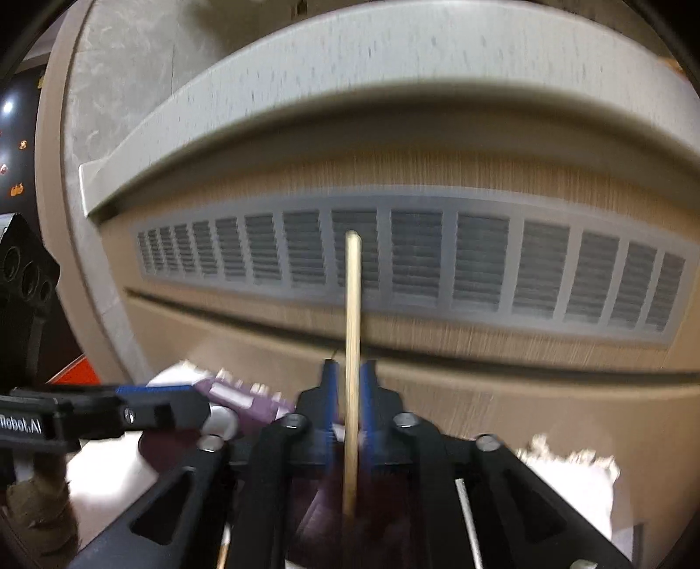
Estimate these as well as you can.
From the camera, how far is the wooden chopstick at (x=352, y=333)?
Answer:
0.128 meters.
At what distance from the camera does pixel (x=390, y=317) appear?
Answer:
0.175 meters.
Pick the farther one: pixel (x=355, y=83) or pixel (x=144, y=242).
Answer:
Pixel (x=144, y=242).
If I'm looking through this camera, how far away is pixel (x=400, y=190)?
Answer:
0.137 meters.
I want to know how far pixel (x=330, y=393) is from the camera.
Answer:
0.093 meters.
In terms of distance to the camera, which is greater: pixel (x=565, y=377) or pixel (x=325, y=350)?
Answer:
Pixel (x=325, y=350).
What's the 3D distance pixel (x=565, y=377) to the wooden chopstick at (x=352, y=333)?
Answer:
0.168 meters.
